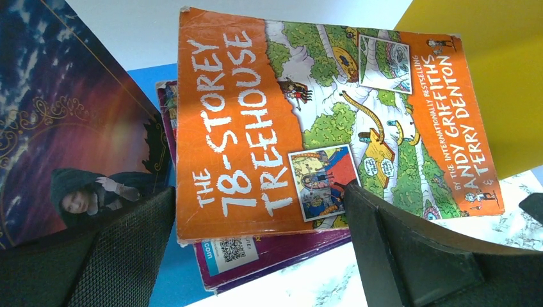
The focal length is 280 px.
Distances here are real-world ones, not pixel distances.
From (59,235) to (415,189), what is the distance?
168mm

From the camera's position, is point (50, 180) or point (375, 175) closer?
point (50, 180)

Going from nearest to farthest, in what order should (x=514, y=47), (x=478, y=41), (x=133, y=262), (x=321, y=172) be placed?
(x=133, y=262) < (x=321, y=172) < (x=514, y=47) < (x=478, y=41)

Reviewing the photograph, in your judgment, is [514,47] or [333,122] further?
[514,47]

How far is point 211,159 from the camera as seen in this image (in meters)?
0.143

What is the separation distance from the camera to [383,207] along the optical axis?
107mm

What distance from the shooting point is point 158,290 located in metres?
0.181

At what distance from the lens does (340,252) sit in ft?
1.159

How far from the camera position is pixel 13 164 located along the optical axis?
0.344 ft

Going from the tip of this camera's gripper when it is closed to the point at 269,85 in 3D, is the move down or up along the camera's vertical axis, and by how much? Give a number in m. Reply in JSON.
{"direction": "up", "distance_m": 0.060}

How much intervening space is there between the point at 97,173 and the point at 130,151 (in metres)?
0.030

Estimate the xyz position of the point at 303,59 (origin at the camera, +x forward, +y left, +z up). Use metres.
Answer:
(0.172, -0.018, 0.060)

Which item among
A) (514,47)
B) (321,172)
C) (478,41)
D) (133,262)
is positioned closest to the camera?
(133,262)

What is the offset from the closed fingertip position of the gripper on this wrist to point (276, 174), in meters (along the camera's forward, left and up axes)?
(-0.001, -0.008, 0.009)

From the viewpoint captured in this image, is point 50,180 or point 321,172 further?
point 321,172

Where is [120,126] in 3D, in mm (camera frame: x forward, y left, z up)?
(164, 92, 18)

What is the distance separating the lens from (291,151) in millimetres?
154

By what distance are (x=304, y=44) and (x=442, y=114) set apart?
10.2cm

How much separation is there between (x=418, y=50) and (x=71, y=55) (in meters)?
0.209

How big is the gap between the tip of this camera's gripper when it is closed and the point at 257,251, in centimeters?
3.6

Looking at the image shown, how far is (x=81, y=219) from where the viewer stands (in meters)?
0.132

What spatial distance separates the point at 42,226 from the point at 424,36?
248mm

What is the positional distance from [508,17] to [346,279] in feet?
1.003

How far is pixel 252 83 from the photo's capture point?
0.159 meters

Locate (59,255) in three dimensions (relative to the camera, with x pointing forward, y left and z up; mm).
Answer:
(67, 52, -24)

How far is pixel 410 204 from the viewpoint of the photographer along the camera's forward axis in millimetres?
160

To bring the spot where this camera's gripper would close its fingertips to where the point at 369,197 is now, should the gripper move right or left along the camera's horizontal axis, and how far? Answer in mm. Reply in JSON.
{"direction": "right", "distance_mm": 49}
